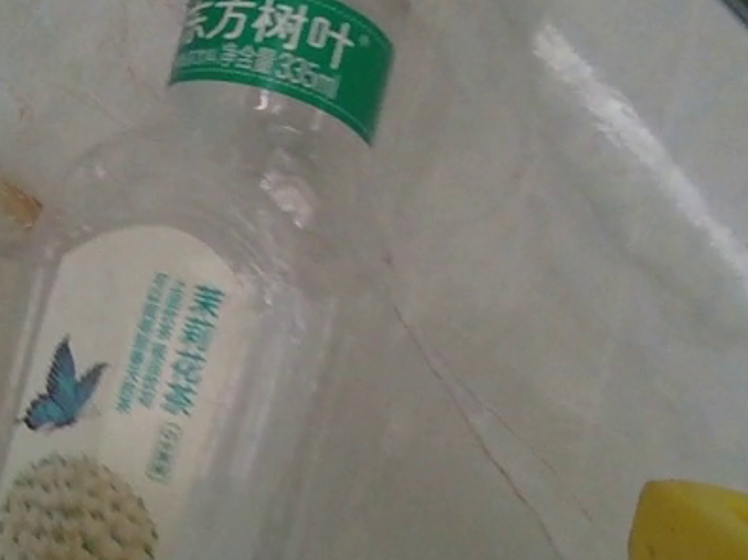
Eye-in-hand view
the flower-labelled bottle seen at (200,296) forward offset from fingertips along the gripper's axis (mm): 23
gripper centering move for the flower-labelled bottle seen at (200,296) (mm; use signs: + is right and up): [-14, 20]
